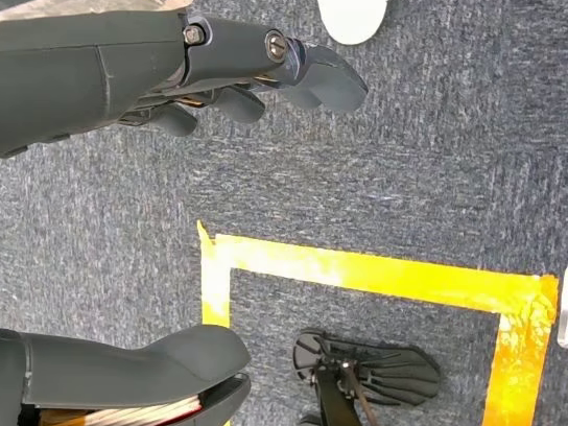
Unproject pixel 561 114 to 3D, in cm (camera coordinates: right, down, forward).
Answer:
(34.6, -12.4, 59.1)

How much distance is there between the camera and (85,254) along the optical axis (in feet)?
3.21

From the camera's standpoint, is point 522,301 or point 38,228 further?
point 38,228

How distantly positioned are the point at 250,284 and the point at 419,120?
399 millimetres

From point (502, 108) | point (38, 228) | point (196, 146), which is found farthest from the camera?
point (38, 228)

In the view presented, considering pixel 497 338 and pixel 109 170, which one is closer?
pixel 497 338

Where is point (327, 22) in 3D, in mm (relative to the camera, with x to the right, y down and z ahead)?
(62, -282, 673)

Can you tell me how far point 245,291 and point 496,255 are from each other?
0.41 m

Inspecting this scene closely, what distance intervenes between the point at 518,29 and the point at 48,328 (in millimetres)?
1139

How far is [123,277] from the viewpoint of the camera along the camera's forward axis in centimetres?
94.4

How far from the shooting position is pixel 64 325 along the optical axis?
1.05m

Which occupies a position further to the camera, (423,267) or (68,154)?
(68,154)

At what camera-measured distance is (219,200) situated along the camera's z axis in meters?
0.81

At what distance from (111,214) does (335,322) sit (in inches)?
20.16

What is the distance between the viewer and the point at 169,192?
33.58 inches

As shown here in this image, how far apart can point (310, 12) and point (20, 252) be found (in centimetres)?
89.3

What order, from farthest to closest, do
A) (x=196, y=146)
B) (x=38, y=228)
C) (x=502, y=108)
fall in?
(x=38, y=228) → (x=196, y=146) → (x=502, y=108)

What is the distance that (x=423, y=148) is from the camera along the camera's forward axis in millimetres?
661

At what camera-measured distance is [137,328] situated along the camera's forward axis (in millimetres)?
959

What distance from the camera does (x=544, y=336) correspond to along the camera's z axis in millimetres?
648

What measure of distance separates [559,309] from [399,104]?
353 millimetres

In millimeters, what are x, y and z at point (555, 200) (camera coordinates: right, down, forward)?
(351, -16, 612)

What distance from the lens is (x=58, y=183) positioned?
0.97 meters
